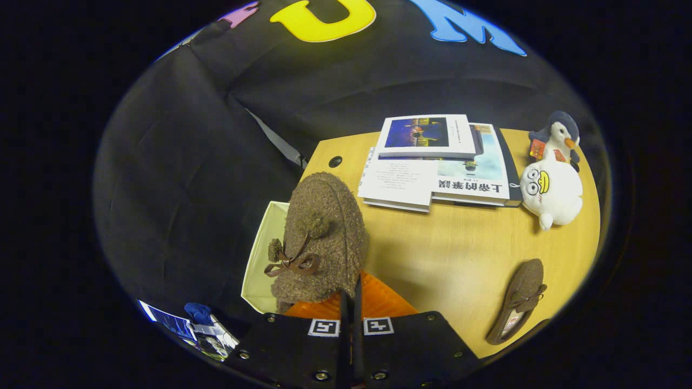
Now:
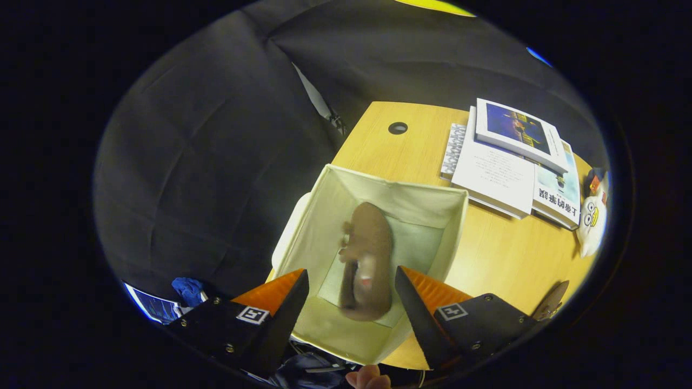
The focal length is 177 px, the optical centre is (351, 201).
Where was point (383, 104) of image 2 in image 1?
[326, 142]
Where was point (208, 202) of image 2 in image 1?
[207, 239]
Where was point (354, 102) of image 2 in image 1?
[309, 144]
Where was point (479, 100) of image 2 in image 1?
[386, 120]
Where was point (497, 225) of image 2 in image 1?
[412, 221]
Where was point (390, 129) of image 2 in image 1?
[330, 164]
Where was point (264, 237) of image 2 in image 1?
hidden
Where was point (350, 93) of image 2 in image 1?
[303, 136]
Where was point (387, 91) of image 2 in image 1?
[328, 130]
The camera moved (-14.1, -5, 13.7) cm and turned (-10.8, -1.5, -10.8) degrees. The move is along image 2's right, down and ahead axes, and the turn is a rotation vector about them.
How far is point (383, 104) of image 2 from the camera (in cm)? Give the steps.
In image 1: (326, 142)
Lens distortion: too large to triangulate
Depth ≈ 58.2 cm
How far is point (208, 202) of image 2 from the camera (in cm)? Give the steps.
In image 1: (207, 239)
Lens distortion: too large to triangulate
Depth ≈ 53.8 cm
